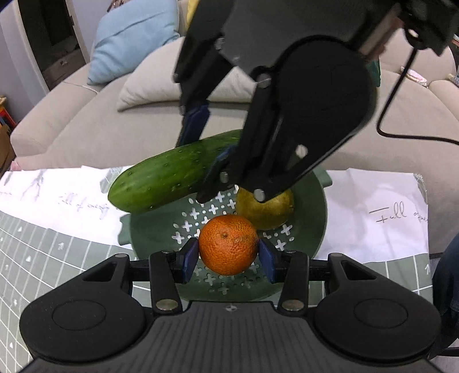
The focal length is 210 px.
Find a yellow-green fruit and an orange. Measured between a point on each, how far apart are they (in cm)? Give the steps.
Yellow-green fruit: pixel (268, 215), depth ≈ 22.4 cm
Orange: pixel (228, 238), depth ≈ 14.4 cm
Difference across the image ≈ 4.2 cm
Depth difference = 22.4 − 14.4 = 8.0 cm
Distance = √(difference across the image² + depth difference²) = √(4.2² + 8.0²) = 9.0 cm
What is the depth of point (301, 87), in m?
0.08
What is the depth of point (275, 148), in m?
0.10
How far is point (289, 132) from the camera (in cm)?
8.7
